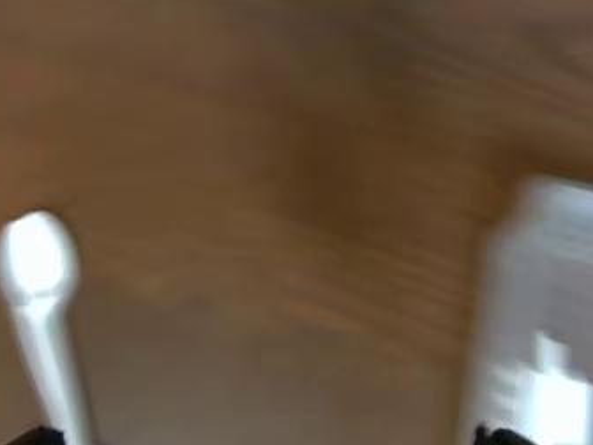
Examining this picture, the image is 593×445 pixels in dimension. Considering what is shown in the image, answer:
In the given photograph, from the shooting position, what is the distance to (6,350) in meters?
0.352

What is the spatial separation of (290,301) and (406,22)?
8.63 inches

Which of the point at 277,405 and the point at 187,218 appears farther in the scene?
the point at 187,218

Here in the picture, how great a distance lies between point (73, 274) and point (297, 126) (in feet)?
0.593

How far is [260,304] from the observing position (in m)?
0.370

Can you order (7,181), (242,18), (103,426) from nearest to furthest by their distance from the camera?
(103,426)
(7,181)
(242,18)

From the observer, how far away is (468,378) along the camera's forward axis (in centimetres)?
36.7

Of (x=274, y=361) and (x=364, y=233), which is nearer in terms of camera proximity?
(x=274, y=361)

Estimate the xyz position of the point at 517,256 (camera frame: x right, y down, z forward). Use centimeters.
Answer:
(14.6, 2.3, 38.7)

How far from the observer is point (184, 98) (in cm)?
40.2

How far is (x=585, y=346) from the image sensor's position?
14.77 inches

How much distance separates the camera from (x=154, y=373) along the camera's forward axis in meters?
0.355

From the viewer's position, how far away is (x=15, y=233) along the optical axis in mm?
363

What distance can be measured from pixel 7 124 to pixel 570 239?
0.390m

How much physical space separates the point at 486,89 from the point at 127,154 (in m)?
0.255

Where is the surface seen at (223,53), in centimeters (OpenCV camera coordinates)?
(-5.3, -11.9, 41.2)

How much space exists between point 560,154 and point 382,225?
13.6 centimetres

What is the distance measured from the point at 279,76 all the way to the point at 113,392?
0.241 metres

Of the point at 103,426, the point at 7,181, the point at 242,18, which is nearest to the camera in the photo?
the point at 103,426

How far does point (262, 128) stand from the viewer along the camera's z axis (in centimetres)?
40.0

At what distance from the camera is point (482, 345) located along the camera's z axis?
370 millimetres

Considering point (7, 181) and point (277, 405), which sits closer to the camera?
point (277, 405)

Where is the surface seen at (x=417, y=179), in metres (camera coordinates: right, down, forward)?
(0.081, -0.029, 0.398)
